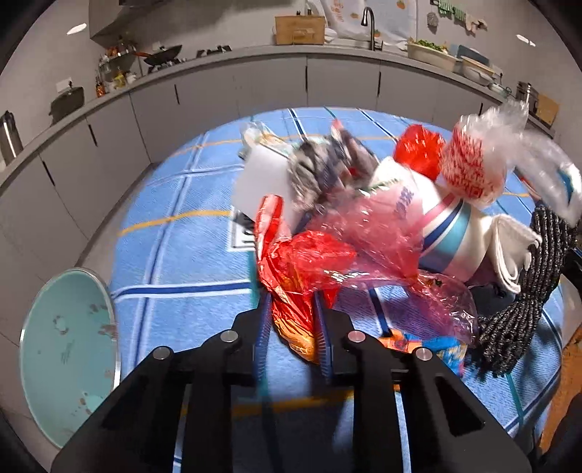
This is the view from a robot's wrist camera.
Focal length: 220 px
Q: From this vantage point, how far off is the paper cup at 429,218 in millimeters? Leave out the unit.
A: 106
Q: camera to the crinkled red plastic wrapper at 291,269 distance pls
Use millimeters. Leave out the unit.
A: 112
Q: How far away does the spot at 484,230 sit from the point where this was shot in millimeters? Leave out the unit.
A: 95
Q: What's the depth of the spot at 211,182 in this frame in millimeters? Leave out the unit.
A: 224
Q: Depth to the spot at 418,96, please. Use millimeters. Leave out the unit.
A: 1018
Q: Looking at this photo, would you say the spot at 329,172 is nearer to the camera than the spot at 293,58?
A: Yes
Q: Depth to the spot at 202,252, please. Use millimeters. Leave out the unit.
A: 159
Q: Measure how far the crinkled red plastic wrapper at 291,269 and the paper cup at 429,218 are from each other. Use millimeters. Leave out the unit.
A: 81
